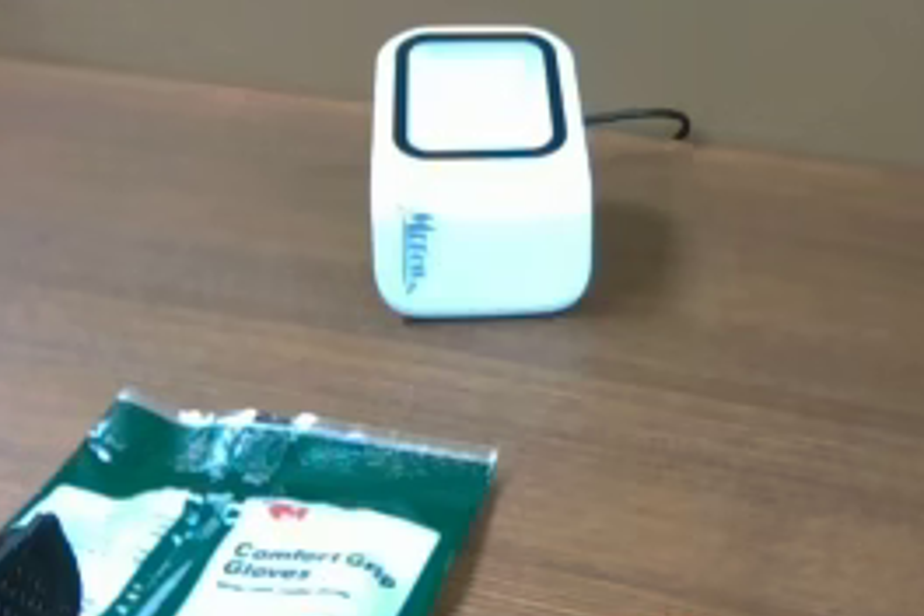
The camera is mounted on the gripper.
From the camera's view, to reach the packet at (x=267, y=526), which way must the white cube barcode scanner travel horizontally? Left
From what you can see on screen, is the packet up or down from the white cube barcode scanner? Down
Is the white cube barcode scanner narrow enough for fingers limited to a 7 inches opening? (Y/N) Y
